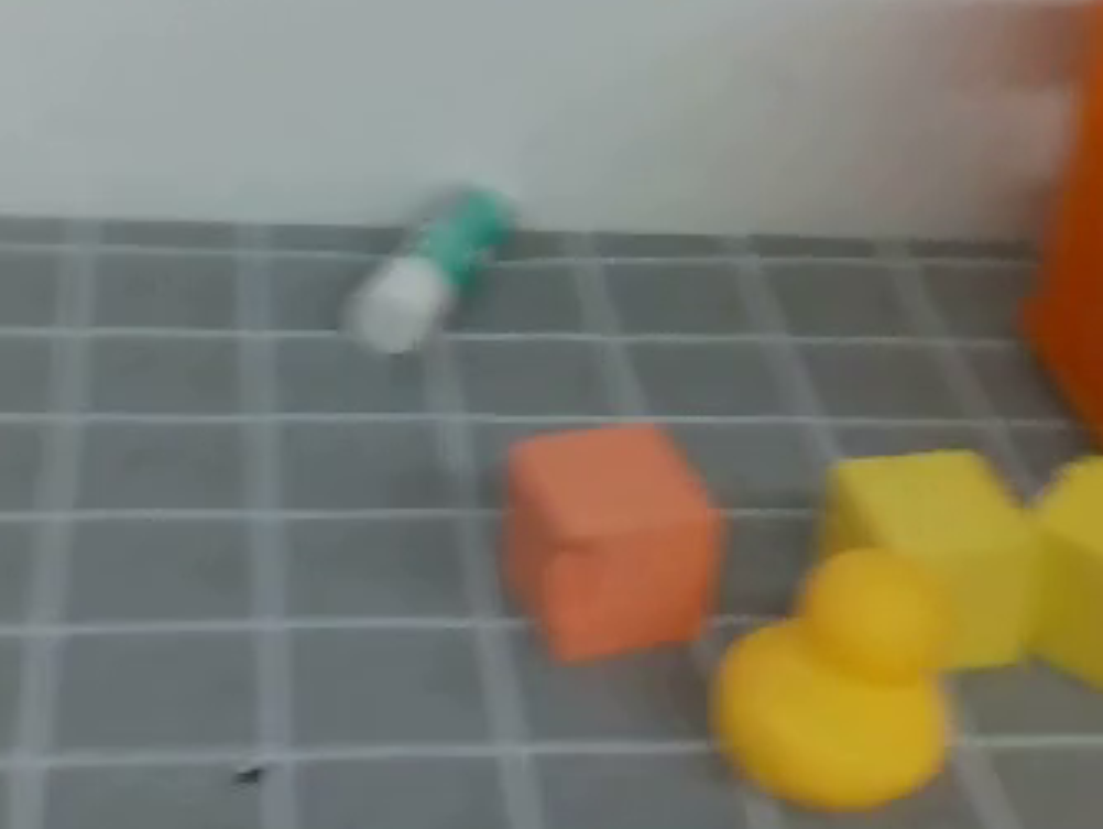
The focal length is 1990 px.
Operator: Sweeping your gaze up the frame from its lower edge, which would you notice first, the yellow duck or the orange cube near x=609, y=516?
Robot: The yellow duck.
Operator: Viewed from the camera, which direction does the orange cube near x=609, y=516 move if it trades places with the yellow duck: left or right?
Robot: Right.
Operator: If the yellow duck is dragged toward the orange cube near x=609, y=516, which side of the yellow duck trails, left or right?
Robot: Right.
